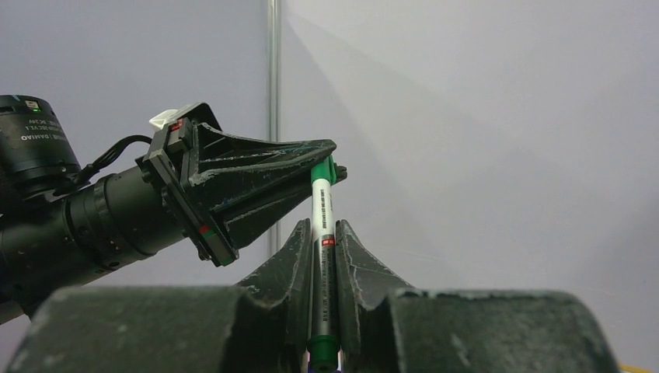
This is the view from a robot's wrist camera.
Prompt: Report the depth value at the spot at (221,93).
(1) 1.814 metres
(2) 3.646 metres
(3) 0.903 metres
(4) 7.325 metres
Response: 3

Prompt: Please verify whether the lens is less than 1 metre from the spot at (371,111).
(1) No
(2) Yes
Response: 2

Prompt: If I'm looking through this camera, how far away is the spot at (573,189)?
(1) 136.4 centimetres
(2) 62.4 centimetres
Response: 2

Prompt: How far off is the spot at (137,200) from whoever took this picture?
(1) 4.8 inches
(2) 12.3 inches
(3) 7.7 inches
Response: 3

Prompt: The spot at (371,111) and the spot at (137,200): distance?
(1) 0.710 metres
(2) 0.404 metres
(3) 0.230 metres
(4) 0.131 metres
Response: 1

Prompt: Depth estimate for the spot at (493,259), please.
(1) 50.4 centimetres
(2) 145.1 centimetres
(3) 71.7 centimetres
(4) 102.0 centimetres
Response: 3

